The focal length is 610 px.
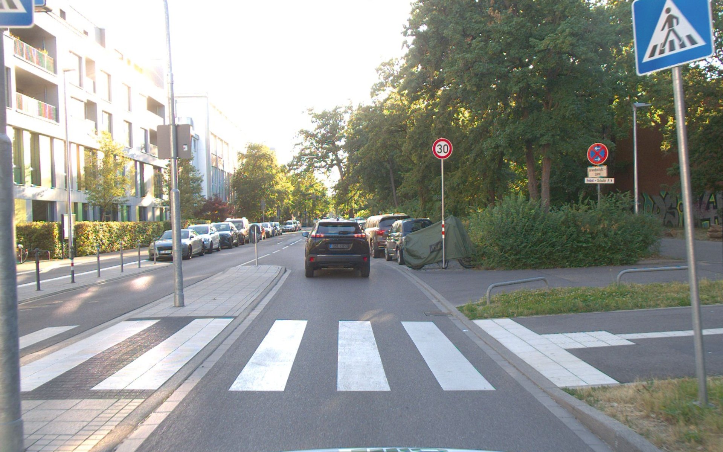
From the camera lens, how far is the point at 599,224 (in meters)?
17.2

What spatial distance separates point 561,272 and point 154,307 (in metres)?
9.98

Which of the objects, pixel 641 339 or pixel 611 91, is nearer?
pixel 641 339

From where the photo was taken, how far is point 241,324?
918cm

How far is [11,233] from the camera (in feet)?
95.4

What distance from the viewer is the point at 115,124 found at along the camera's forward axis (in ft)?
155

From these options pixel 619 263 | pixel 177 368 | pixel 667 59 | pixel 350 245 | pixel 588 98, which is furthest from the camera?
pixel 588 98

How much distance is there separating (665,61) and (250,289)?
34.4ft

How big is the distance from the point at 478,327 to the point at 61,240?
2652 cm

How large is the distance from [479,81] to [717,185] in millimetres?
21294

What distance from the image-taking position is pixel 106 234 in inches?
1344

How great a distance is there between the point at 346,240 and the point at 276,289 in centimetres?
267

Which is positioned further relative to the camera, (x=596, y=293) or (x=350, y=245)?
(x=350, y=245)

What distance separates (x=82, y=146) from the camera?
41367 millimetres

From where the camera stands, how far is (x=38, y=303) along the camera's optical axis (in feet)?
44.3

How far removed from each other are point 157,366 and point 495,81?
515 inches

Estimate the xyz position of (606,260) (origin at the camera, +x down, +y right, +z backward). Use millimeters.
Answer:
(1038, 6797, -17292)

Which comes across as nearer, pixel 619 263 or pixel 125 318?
pixel 125 318

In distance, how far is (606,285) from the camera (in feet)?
38.8

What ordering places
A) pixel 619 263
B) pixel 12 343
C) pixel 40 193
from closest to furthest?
pixel 12 343
pixel 619 263
pixel 40 193

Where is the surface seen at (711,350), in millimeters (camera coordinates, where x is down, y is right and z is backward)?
(1364, 3850, -6804)

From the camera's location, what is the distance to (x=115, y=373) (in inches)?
245

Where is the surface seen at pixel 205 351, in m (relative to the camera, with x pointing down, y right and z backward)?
(1.47, -1.93, -7.26)
